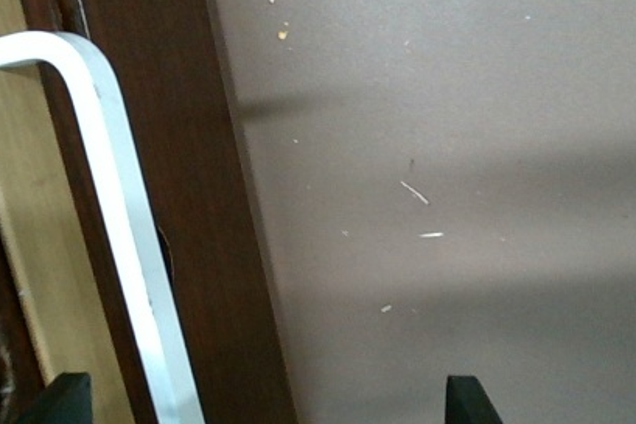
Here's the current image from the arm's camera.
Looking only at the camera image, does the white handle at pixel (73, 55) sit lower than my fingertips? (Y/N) N
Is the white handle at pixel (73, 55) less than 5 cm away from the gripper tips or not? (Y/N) N
